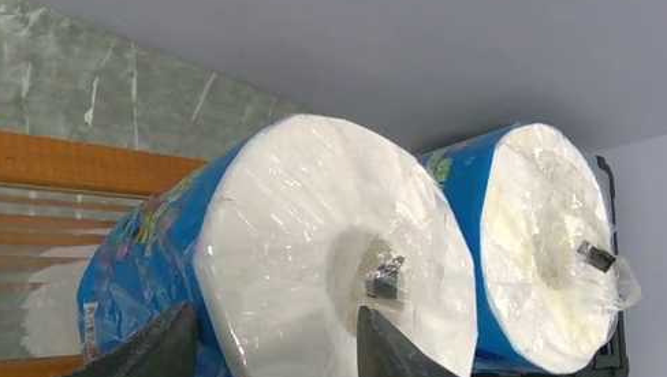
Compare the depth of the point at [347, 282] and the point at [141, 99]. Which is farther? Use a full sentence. Looking at the point at [347, 282] and the point at [141, 99], the one further back is the point at [141, 99].
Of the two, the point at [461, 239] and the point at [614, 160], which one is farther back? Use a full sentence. Given the point at [461, 239] and the point at [614, 160], the farther one from the lens is the point at [614, 160].
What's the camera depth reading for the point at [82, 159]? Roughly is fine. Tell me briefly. The point at [82, 159] is at a depth of 0.23 metres.
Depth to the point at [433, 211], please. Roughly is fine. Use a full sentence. Seen from the camera, the point at [433, 211] lies at a depth of 0.21 metres.
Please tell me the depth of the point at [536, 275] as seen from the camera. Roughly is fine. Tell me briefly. The depth of the point at [536, 275] is 0.24 metres.
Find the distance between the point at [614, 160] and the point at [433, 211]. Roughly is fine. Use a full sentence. The direct distance between the point at [614, 160] and the point at [433, 211] works out to 0.70 metres.
